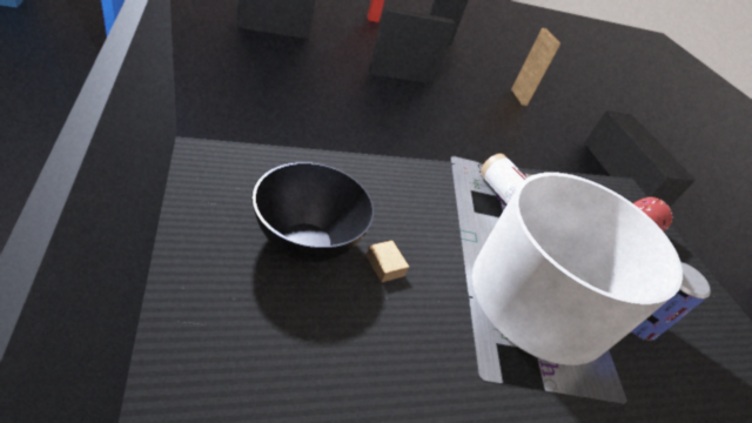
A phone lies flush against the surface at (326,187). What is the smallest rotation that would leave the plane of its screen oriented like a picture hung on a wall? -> ~24°.
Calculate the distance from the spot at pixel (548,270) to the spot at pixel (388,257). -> ~22.6cm.
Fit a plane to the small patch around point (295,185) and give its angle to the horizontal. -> ~65°.
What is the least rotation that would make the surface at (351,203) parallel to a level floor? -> ~66°.
